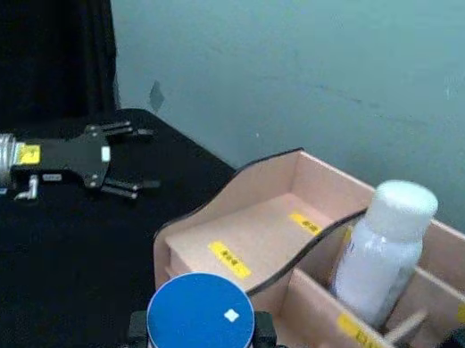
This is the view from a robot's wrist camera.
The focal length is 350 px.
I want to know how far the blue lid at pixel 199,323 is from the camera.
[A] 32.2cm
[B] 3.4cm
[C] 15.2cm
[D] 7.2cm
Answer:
C
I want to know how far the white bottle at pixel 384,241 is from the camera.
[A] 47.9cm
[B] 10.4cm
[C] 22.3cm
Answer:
C
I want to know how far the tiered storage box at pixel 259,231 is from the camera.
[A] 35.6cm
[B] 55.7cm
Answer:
A
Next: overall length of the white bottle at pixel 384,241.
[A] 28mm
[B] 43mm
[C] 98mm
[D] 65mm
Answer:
C
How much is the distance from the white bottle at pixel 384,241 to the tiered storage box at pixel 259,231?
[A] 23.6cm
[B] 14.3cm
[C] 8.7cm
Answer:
B
